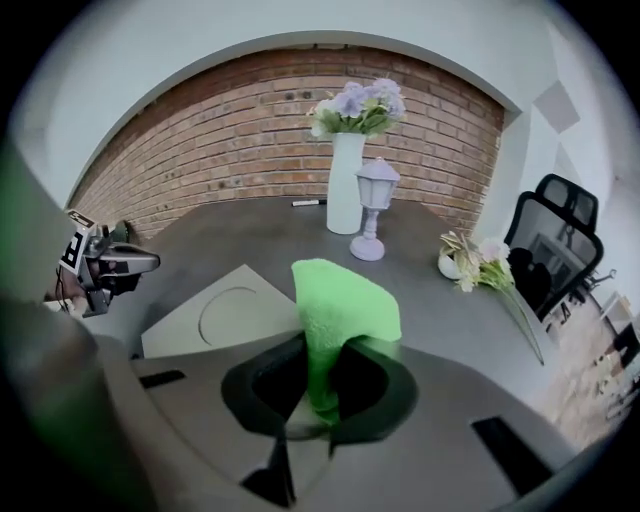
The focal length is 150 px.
* **pixel x=196, y=180 depth value:** 62.4 centimeters
* **true distance pixel x=405, y=144 to pixel x=250, y=229:** 72.8 centimeters
* **pixel x=415, y=307/pixel x=268, y=336 closer to camera:** Pixel x=268, y=336
* **deeper of pixel x=414, y=308 and pixel x=437, y=210:** Pixel x=437, y=210
* **pixel x=250, y=229 camera range:** 42.3 centimeters
* **depth of pixel x=405, y=144:** 53.1 centimeters
